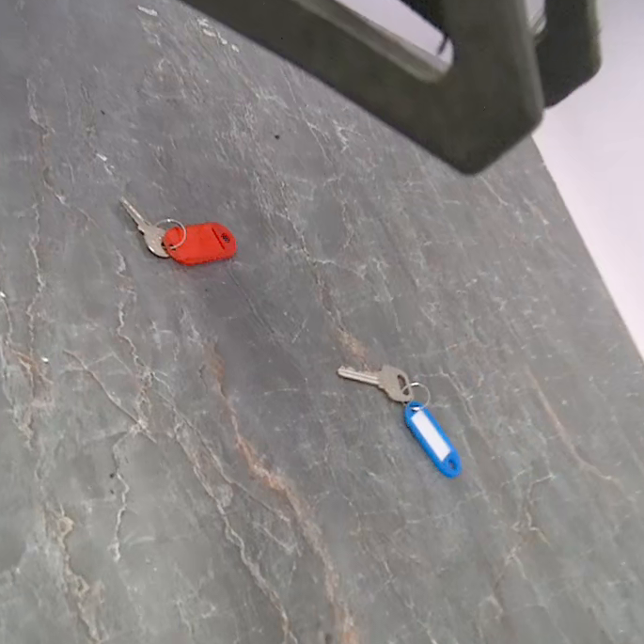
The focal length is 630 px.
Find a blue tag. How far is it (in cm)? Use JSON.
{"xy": [416, 416], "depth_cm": 37.7}
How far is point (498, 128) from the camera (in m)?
0.10
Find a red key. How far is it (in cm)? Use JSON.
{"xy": [197, 243], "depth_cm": 35.1}
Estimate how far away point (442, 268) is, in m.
0.49
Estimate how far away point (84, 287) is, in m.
0.30
